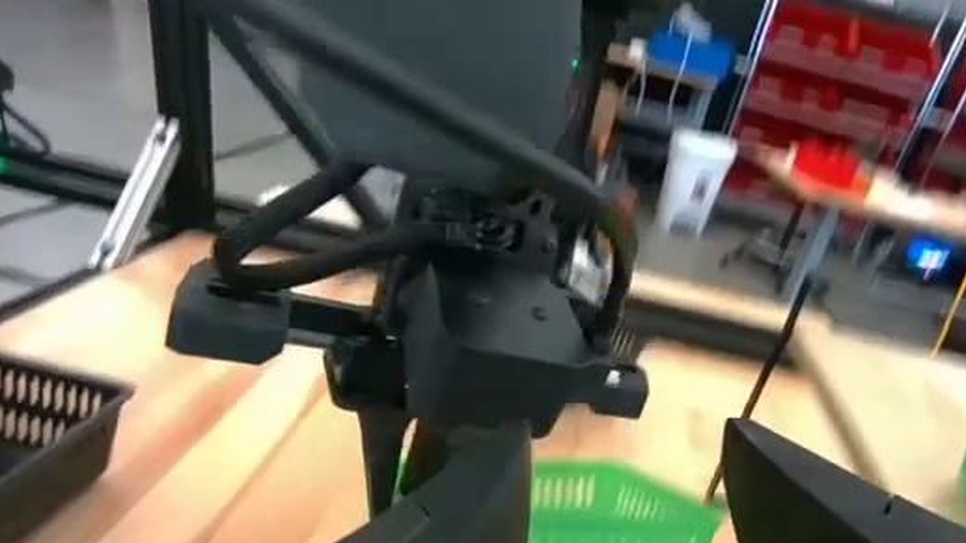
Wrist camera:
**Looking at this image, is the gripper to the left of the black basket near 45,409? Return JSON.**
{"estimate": false}

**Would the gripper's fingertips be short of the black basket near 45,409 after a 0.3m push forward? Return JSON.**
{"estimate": false}

